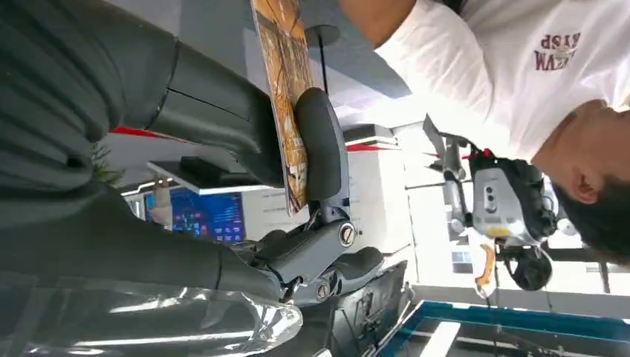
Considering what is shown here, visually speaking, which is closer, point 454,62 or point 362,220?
point 454,62

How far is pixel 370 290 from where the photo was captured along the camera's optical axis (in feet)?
9.53

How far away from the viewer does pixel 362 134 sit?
5.45m

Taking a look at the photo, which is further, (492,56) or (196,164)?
(196,164)

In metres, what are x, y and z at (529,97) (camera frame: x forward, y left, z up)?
(0.584, -0.393, 0.152)

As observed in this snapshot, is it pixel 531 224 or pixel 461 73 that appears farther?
pixel 531 224

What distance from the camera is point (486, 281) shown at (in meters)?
1.58

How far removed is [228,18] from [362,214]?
4.35 m

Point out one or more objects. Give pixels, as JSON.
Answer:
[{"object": "card", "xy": [286, 96]}]

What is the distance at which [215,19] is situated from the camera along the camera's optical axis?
1270 mm

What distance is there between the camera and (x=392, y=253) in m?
5.12

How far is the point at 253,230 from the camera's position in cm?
627.1

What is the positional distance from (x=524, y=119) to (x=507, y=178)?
1.08 m

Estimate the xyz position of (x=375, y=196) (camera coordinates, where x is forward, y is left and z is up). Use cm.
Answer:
(521.3, -97.3, -26.0)

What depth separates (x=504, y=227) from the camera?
153.9 cm

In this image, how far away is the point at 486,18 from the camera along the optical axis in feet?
1.91

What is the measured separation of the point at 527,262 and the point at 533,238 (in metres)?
0.18

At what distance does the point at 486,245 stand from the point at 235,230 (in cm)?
529.8
